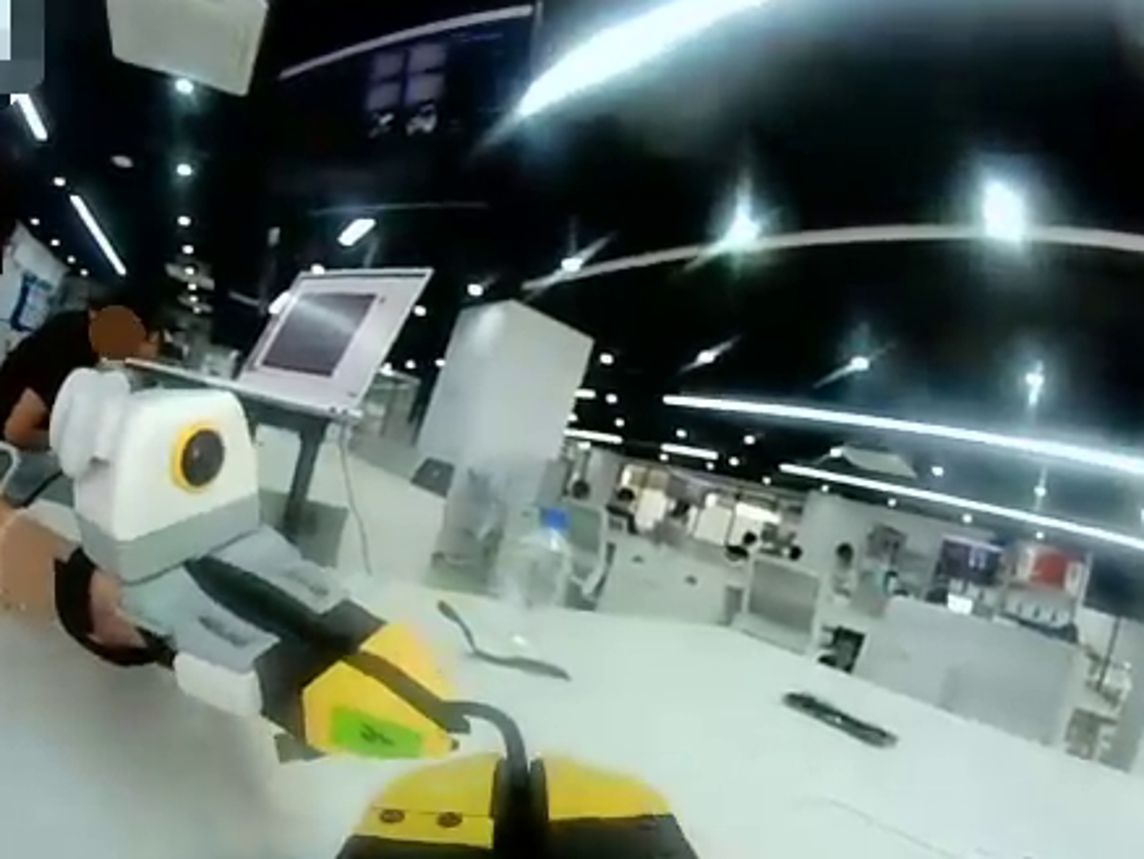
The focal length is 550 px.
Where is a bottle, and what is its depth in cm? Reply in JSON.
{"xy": [536, 565], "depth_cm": 56.2}
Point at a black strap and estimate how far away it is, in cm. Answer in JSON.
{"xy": [77, 567], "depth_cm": 17.6}
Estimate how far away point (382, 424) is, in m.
5.156
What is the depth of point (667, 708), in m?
0.467
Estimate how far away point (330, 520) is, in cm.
191.0
